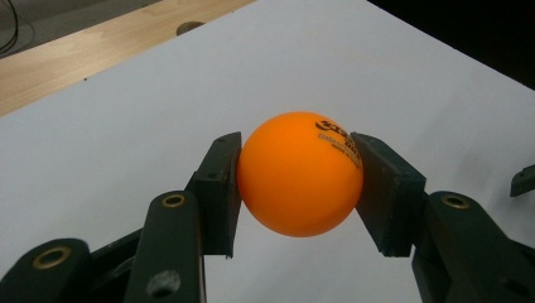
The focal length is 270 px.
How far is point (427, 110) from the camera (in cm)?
31.2
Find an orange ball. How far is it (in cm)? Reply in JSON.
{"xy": [299, 162], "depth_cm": 8.1}
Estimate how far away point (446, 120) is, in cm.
30.6
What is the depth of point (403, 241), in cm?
7.9
